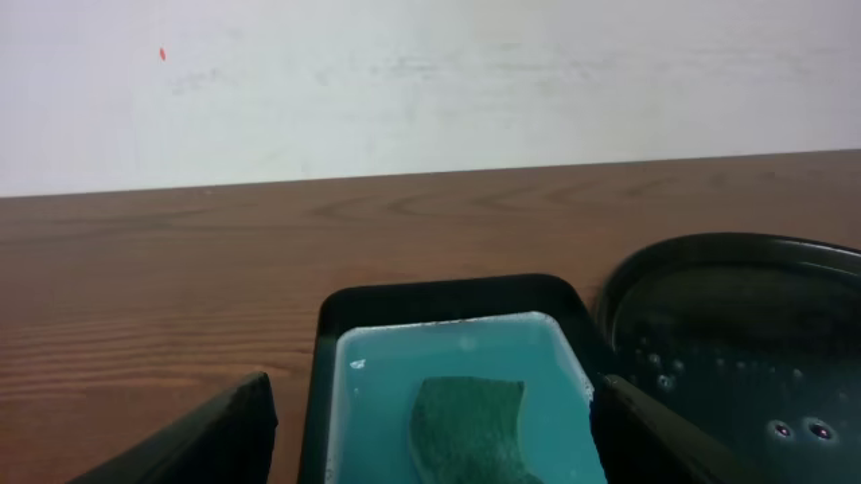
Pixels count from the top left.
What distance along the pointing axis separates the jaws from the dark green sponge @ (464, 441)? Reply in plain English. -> For the fingertips to be even with the dark green sponge @ (464, 441), the arm must advance 9.1 cm.
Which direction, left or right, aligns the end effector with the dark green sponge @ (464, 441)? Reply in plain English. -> The dark green sponge @ (464, 441) lies to the gripper's right.
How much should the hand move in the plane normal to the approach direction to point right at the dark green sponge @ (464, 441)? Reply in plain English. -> To line the gripper up with the dark green sponge @ (464, 441) in its own frame, it should move 1.7 cm right and 12.5 cm down.
